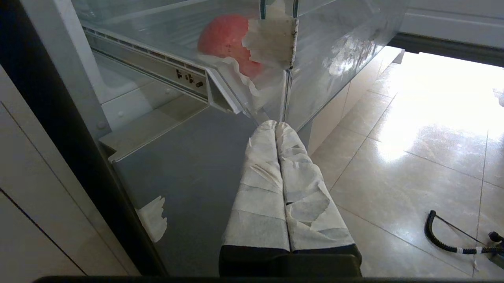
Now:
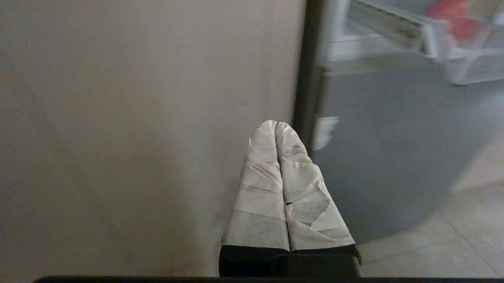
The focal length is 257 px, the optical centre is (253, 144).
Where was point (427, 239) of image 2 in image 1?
[356, 231]
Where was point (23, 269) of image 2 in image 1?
out of view
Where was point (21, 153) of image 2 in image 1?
out of view
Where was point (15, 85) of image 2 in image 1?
out of view
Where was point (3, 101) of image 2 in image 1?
out of view
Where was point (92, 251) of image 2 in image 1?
out of view
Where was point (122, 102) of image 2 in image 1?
out of view
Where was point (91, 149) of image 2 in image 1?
out of view
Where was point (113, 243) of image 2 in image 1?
out of view
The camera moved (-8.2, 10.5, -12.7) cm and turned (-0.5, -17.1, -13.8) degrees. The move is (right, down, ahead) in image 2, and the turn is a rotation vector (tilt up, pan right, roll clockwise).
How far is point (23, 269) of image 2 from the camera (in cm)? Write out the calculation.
In image 1: out of view, so can't triangulate
Depth by eye ≈ 73.0 cm
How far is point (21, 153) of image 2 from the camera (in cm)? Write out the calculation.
In image 1: out of view, so can't triangulate
Depth by eye ≈ 50.4 cm
